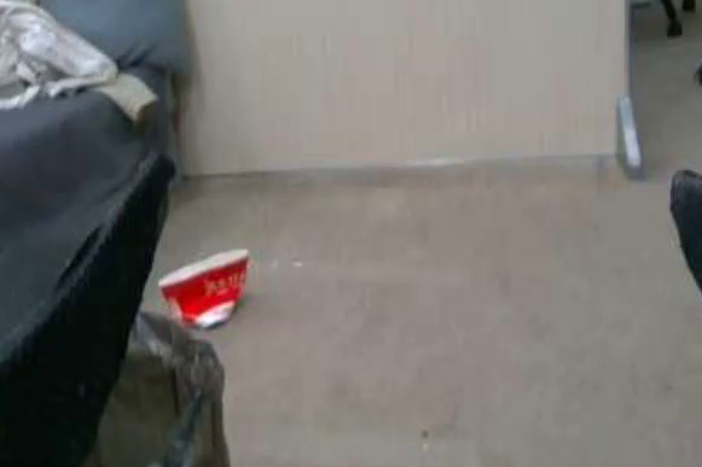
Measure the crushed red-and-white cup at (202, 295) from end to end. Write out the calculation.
True span ≈ 13.5 cm
Endpoints: (171, 307), (245, 279)
Span in the image = √((245 - 171)² + (307 - 279)²) = 79 px
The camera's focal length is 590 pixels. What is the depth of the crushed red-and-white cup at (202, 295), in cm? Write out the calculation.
Distance = focal length × true span / span in the image = 590 × 13.5 / 79 = 100.8 cm
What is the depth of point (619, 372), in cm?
80.8
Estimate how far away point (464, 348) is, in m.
0.903
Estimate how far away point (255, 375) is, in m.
0.925
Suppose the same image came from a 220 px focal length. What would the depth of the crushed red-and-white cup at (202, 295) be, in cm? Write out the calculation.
Distance = focal length × true span / span in the image = 220 × 13.5 / 79 = 37.6 cm
